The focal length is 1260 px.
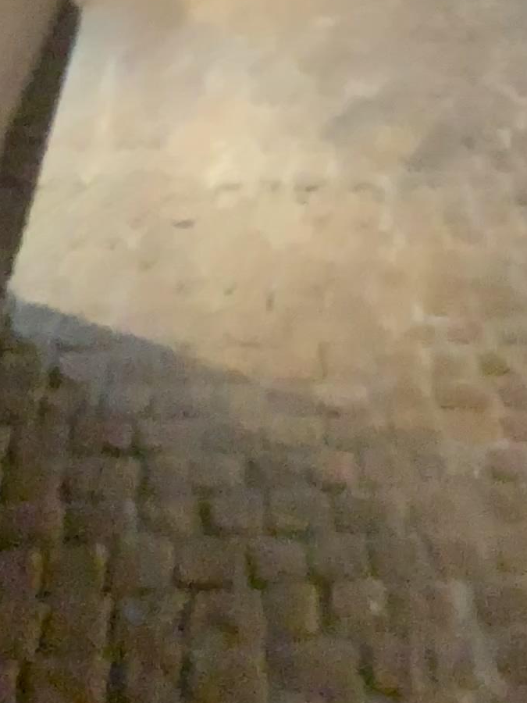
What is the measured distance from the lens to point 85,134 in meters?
3.31

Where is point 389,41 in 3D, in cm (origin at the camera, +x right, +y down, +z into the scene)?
(41, -102, 405)

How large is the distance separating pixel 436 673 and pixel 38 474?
2.44ft

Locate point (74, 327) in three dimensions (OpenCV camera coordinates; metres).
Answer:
(-0.37, -0.05, 2.51)

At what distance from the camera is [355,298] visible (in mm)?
2628

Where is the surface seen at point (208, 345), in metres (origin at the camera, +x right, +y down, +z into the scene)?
(-0.10, -0.01, 2.47)

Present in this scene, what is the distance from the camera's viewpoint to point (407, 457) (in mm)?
2181

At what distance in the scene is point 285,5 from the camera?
4.33 meters

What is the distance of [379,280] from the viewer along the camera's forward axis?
2.69 meters

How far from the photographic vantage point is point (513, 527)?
6.62ft

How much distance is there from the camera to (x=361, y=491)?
6.89ft

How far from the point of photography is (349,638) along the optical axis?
182 centimetres

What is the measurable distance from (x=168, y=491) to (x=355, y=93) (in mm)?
1878

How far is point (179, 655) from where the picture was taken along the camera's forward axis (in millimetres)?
1788
